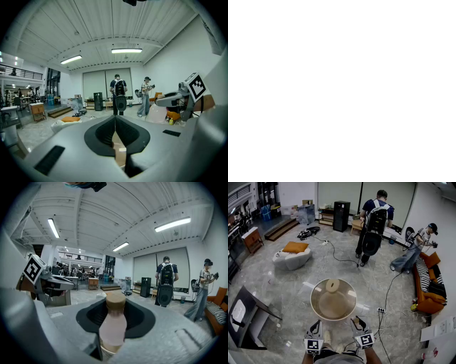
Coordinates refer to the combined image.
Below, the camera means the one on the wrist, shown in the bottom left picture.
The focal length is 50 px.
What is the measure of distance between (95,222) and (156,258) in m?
3.723

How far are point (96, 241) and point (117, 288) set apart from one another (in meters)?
3.559

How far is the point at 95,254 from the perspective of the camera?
6.246m

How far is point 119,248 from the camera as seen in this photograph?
284.3cm

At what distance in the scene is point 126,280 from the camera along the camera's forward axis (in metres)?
3.799

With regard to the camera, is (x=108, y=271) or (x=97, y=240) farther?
(x=108, y=271)

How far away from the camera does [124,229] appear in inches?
72.56

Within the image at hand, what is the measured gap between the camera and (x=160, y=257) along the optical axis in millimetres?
2644

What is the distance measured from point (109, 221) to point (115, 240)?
1.148m

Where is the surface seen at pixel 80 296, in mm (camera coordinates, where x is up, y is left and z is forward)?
(-1224, 1672, 2135)

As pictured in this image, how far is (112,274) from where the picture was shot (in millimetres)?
6023

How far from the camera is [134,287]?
3.651 meters

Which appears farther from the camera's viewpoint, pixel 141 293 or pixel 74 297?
pixel 141 293

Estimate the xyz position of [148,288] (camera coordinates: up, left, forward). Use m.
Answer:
(-0.970, -1.810, 2.552)

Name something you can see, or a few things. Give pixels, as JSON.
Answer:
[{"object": "container", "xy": [113, 324]}, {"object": "tan cap", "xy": [116, 301]}]

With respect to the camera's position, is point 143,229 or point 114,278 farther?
point 114,278

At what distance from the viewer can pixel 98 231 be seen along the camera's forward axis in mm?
2027

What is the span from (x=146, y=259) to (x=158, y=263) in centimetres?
95.0
